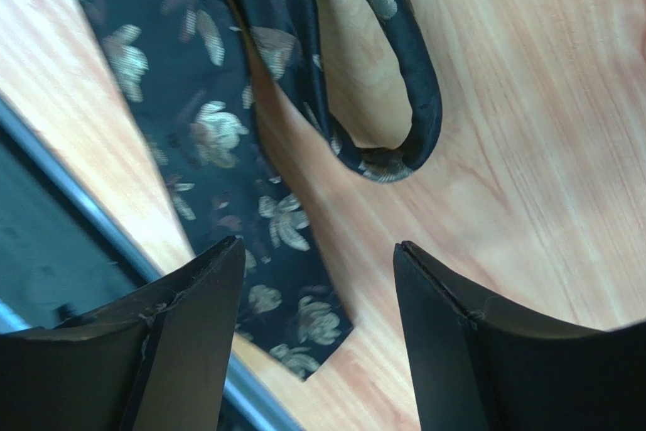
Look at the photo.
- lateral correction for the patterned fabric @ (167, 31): left by 6.1 centimetres
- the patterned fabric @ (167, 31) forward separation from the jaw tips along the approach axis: 7.7 centimetres
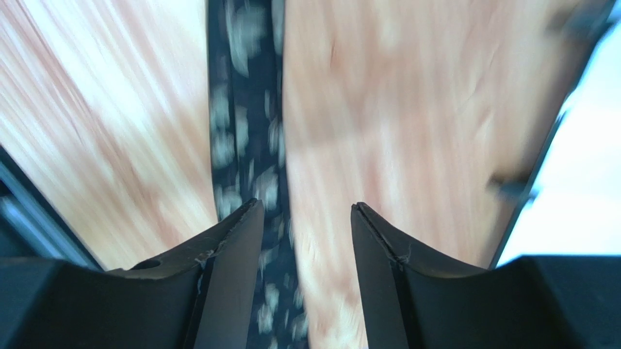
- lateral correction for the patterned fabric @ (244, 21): left by 4.1 centimetres
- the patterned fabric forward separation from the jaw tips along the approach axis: 13.1 centimetres
